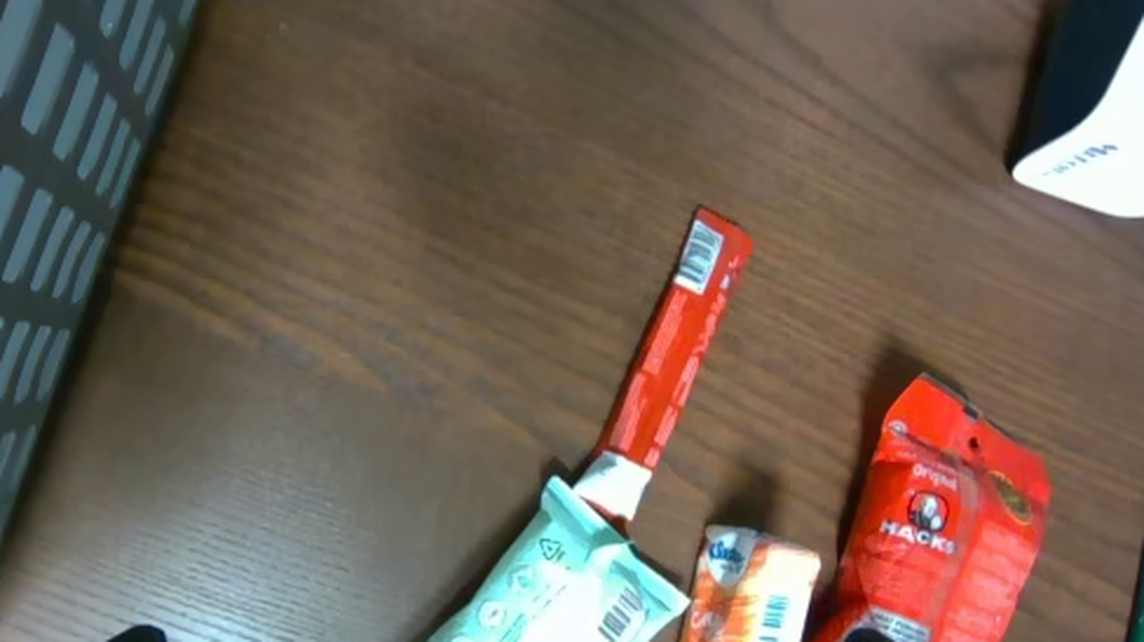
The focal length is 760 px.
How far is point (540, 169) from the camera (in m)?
0.348
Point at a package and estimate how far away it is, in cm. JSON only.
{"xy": [950, 518], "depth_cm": 33.4}
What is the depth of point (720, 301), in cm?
35.4
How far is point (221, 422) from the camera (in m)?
0.326
